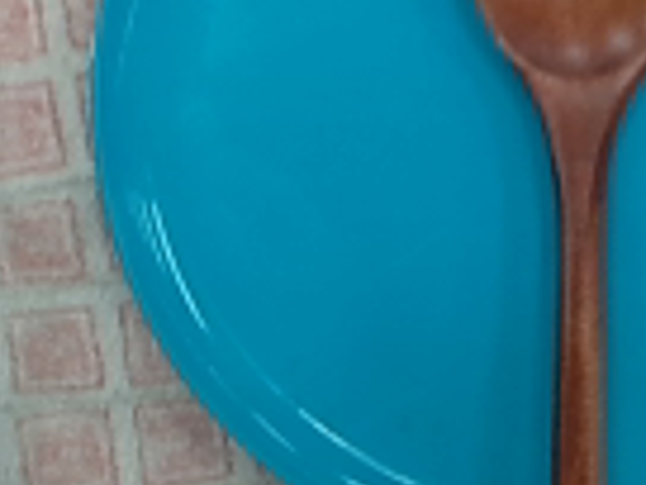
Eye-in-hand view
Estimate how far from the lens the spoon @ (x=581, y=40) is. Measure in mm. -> Its depth is about 255mm.
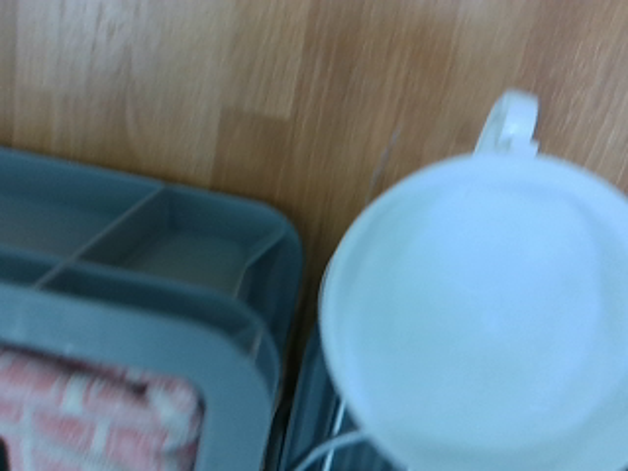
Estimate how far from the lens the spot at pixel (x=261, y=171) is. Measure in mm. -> Its depth is about 244mm.
